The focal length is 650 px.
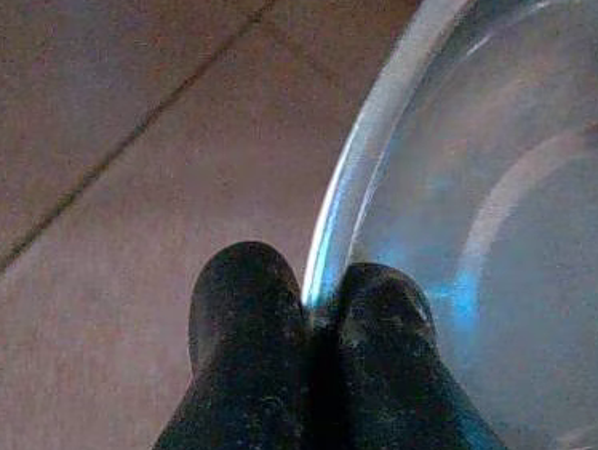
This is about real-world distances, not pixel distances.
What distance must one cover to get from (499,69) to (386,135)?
0.170 feet

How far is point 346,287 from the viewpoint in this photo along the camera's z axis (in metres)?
0.091

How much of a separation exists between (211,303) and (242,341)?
0.013m

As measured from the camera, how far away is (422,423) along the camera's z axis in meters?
0.064

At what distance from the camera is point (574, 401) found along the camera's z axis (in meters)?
0.144

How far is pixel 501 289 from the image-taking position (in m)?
0.135

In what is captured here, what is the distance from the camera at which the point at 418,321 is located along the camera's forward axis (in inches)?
3.26

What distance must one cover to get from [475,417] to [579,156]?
9.5cm

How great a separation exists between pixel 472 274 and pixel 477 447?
0.073 meters

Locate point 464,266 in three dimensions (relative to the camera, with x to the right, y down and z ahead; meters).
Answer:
(0.033, 0.009, 0.131)

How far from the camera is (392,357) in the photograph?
0.245 ft

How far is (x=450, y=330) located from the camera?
12.7 cm

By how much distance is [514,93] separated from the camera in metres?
0.132

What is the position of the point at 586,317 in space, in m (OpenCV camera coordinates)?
(0.063, 0.021, 0.144)

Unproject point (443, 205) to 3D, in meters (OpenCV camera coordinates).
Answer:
(0.028, -0.004, 0.128)

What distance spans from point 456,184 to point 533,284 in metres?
0.029

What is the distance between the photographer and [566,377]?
14.3 cm
